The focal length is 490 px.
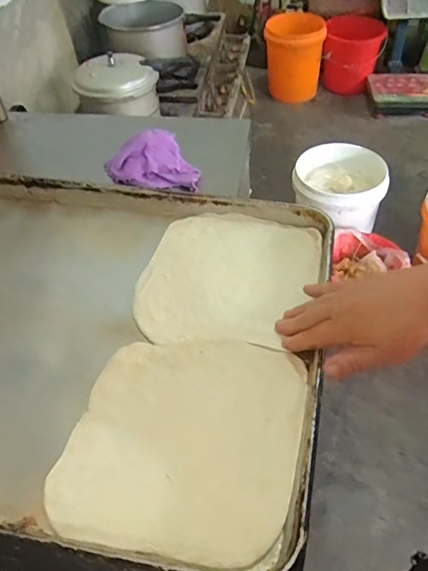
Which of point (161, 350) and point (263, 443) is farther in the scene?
point (161, 350)

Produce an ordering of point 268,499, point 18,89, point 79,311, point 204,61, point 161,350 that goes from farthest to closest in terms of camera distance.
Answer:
point 204,61
point 18,89
point 79,311
point 161,350
point 268,499

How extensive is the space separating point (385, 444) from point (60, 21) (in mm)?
1783

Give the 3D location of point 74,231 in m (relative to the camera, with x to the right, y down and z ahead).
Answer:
(-0.173, -0.067, 0.617)

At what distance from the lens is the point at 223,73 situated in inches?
88.92

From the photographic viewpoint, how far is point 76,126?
1.06m

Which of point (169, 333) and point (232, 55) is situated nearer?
point (169, 333)

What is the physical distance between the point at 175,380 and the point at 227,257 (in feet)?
0.56

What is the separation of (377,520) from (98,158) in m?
1.09

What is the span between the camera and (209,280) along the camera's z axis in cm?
54.2

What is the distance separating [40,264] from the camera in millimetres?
588

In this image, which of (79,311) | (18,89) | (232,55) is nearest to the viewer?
(79,311)

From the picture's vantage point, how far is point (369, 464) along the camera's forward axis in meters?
1.30

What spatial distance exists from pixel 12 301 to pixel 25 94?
1.35 metres

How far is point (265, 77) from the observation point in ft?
8.87

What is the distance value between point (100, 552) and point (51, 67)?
1.76 metres

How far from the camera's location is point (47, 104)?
175.8 cm

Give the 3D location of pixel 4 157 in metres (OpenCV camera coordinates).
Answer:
(-0.428, -0.262, 1.020)

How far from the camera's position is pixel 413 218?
6.839ft

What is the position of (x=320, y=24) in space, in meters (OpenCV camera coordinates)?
(0.533, -1.306, 2.427)

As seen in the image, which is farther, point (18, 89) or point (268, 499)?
point (18, 89)

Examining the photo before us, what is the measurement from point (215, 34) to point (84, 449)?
7.530 ft

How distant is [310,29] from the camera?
8.008 ft
